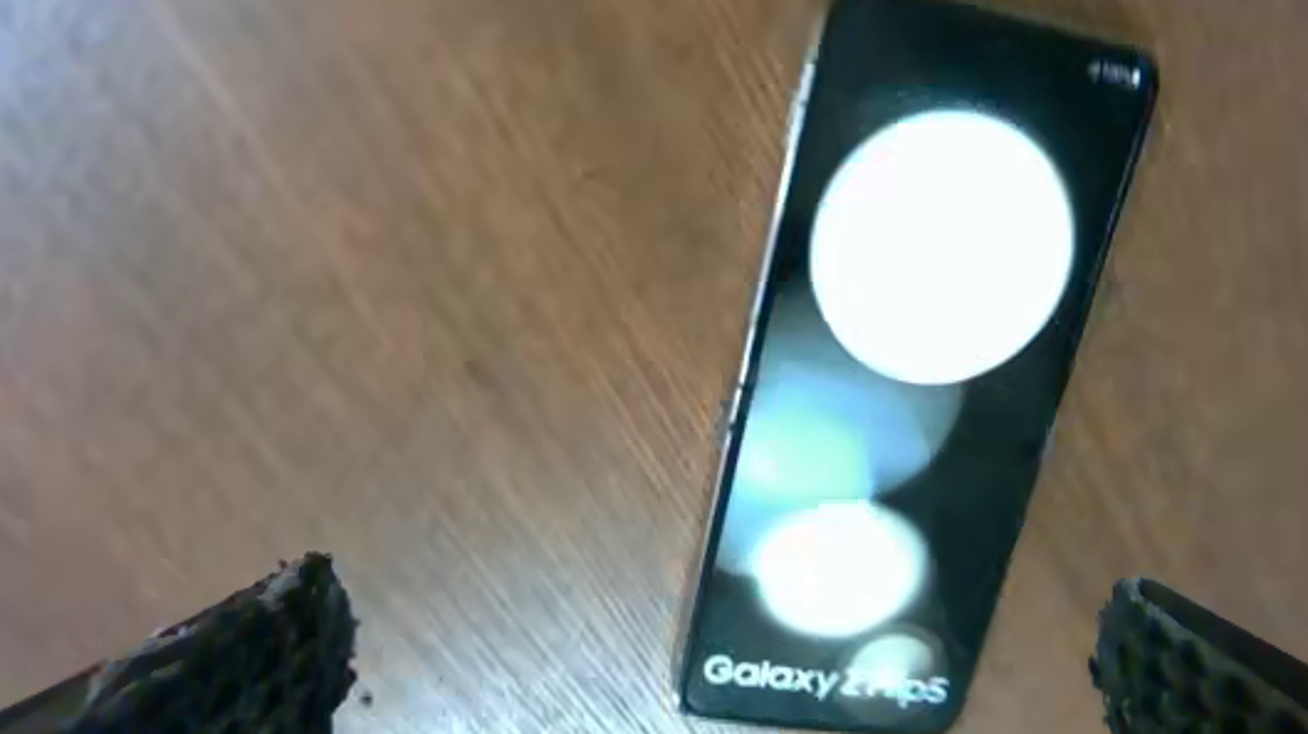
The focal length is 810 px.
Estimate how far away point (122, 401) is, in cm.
16.5
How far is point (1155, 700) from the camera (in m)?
0.09
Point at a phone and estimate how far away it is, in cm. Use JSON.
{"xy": [972, 112], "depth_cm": 17.3}
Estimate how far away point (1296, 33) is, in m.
0.18
